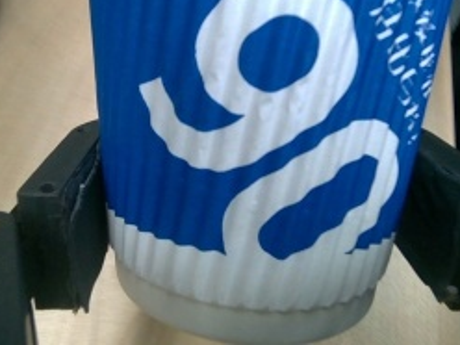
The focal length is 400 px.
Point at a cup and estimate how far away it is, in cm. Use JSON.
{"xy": [273, 86], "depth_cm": 5.5}
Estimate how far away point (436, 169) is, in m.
0.07
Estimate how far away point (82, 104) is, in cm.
17.9
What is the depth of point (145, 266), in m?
0.07
